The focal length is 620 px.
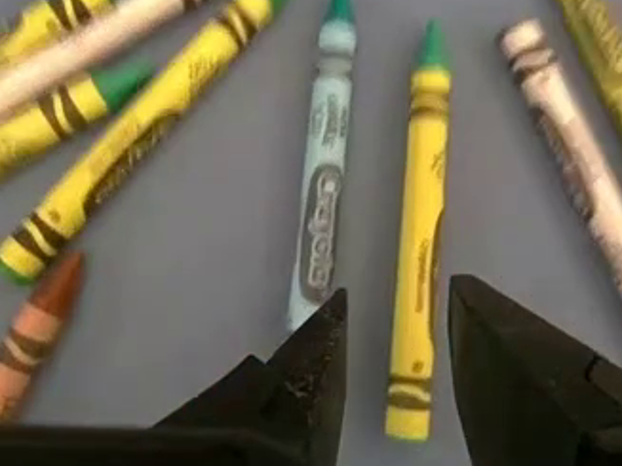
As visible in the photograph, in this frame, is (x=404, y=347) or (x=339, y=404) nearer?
(x=339, y=404)

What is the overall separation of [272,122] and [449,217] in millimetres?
44

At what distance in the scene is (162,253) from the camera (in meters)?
0.130

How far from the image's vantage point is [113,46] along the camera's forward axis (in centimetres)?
13.1

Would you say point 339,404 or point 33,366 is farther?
point 33,366

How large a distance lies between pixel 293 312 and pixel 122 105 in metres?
0.058

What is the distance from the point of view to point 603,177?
5.21 inches

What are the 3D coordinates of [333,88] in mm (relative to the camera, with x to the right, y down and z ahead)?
(5, -31, 131)

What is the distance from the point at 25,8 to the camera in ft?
0.442

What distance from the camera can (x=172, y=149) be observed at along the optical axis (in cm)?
13.3

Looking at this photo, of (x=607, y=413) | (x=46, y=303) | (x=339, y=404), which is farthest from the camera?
(x=46, y=303)

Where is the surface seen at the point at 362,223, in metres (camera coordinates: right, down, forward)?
(0.011, -0.002, 0.132)

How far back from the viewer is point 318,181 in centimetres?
12.8

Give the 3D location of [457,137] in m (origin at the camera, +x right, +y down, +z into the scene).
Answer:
(0.033, -0.022, 0.138)

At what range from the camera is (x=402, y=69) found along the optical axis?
0.140 meters

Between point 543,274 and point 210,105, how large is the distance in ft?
0.270

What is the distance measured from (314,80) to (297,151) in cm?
1.6

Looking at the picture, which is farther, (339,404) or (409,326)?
(409,326)

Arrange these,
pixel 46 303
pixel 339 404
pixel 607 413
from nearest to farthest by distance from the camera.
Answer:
pixel 607 413 → pixel 339 404 → pixel 46 303

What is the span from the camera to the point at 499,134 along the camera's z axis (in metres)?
0.139

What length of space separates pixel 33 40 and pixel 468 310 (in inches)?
4.09

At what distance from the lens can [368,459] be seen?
127 mm

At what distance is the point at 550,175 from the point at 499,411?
0.246 feet
